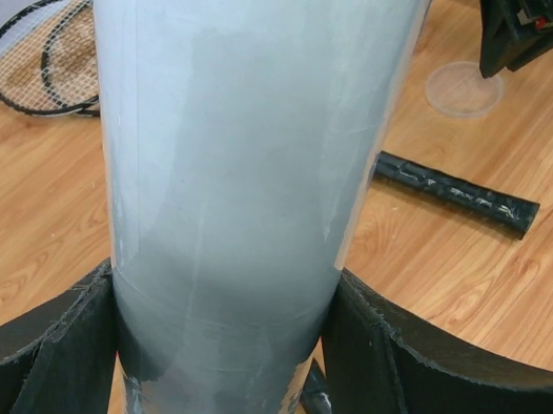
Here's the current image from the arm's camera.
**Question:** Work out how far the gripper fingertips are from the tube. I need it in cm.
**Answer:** 9.4

